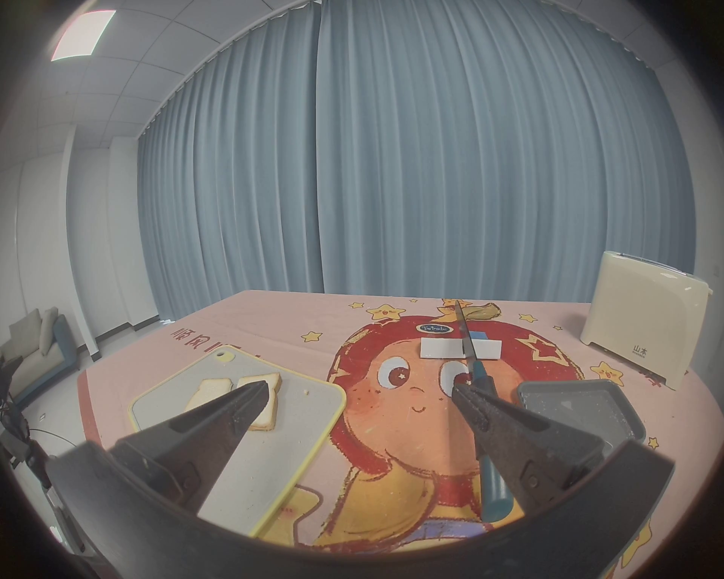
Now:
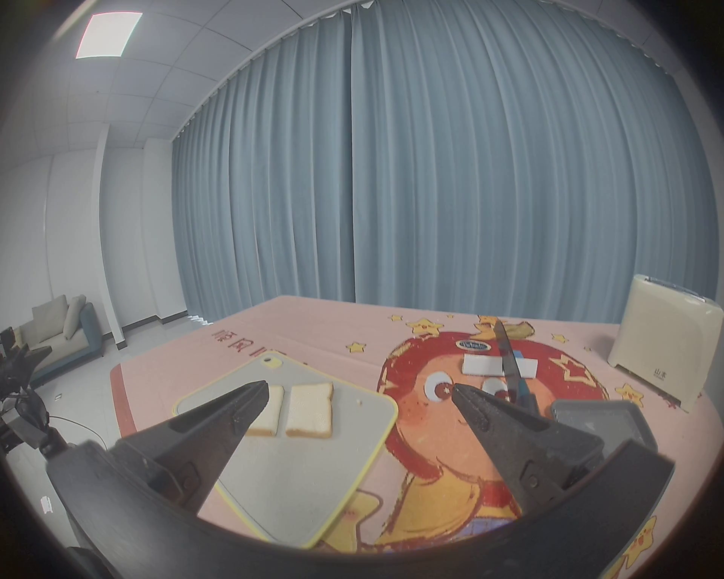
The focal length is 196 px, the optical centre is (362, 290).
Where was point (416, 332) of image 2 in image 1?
[375, 318]
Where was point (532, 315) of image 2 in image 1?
[502, 298]
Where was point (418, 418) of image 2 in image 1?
[368, 407]
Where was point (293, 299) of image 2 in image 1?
[254, 292]
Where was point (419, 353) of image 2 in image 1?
[377, 338]
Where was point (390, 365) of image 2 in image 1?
[344, 353]
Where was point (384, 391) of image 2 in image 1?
[334, 380]
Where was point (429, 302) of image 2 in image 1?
[398, 291]
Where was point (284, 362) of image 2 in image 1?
[236, 355]
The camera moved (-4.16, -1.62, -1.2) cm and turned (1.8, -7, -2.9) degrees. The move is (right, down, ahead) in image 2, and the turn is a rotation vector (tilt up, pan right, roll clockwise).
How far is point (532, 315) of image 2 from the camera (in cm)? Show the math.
Same point in image 1: (502, 298)
Lens distortion: too large to triangulate
Depth by eye ≈ 80.6 cm
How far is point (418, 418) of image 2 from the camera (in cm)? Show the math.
Same point in image 1: (368, 407)
Lens distortion: too large to triangulate
Depth by eye ≈ 19.4 cm
